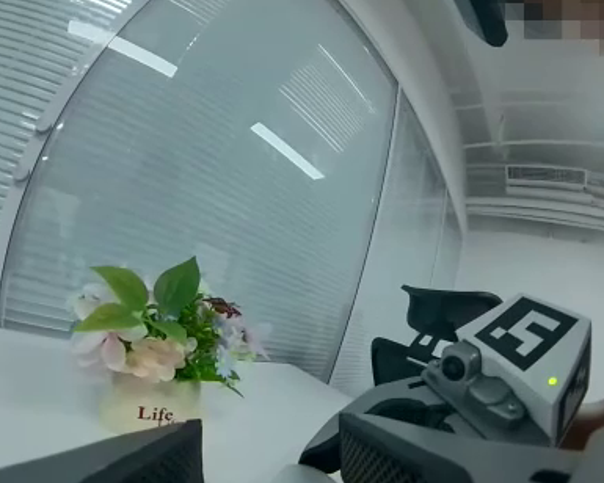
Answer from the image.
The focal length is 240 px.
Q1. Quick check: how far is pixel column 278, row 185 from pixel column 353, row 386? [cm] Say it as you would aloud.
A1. one hundred three centimetres

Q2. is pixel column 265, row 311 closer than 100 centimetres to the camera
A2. yes

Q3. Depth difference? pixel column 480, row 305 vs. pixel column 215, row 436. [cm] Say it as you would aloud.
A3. thirty-two centimetres

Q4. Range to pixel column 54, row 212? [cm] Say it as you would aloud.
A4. thirty-one centimetres

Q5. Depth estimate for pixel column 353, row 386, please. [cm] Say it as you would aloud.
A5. one hundred seven centimetres

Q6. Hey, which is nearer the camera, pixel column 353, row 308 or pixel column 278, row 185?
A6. pixel column 278, row 185

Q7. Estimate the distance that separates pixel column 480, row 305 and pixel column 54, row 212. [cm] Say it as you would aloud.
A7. ninety-seven centimetres

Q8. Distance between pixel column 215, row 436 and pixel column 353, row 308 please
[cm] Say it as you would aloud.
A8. eighty-five centimetres

